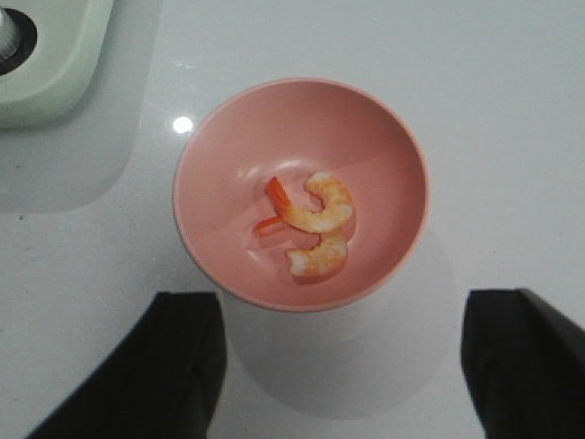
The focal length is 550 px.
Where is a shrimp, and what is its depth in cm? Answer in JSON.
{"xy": [315, 262], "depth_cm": 31.7}
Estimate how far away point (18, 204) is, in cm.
34.5
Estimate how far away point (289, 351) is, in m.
0.312
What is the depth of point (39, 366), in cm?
30.4
